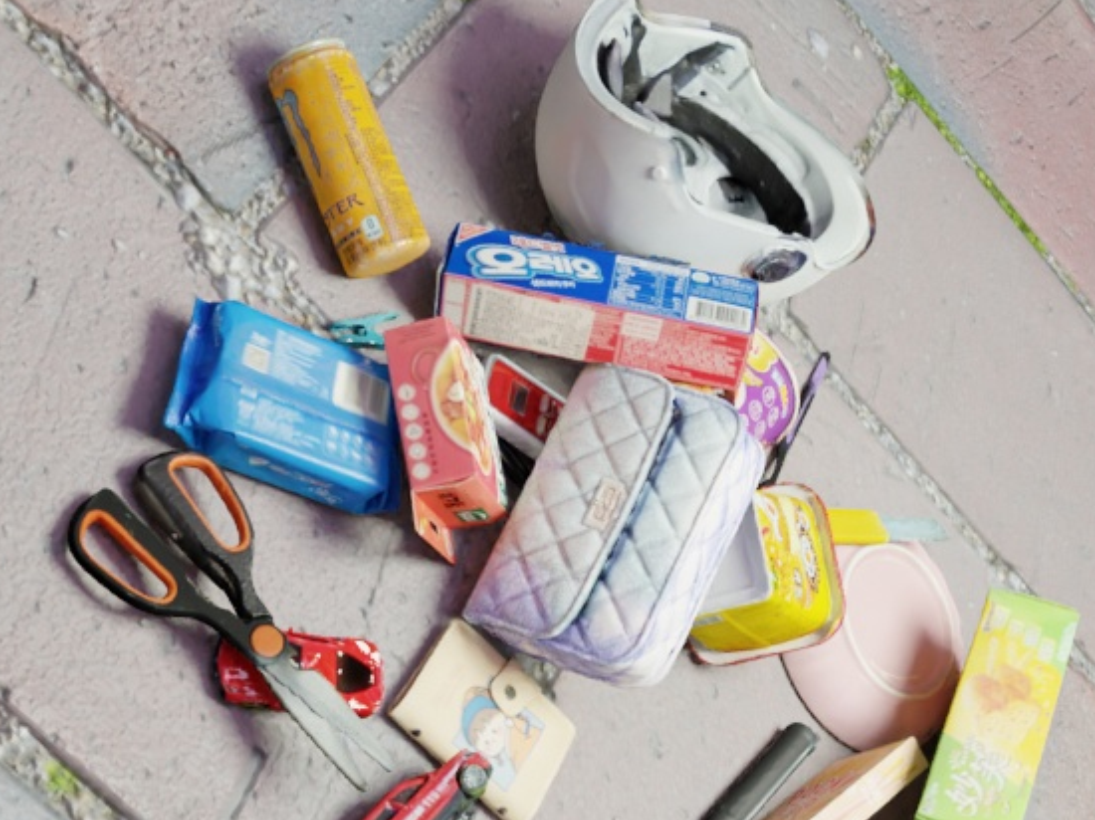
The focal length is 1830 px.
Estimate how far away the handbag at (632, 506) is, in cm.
114.3
